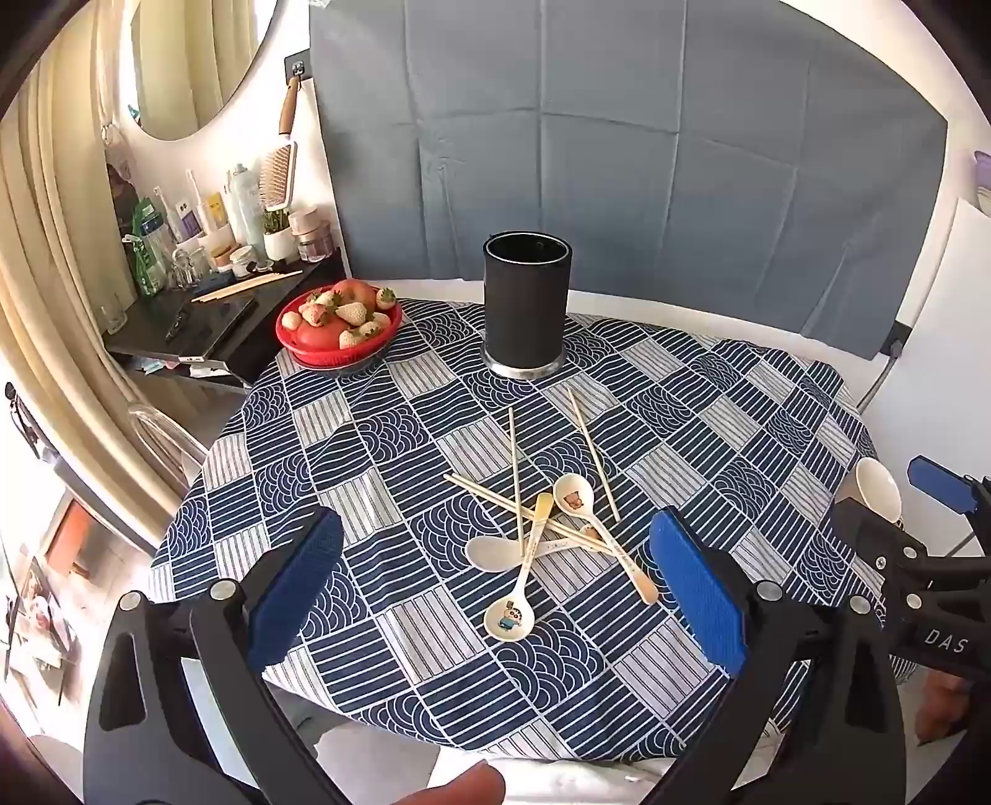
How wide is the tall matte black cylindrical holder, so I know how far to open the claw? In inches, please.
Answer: ~3.9 in.
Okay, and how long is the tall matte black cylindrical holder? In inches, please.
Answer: ~7.6 in.
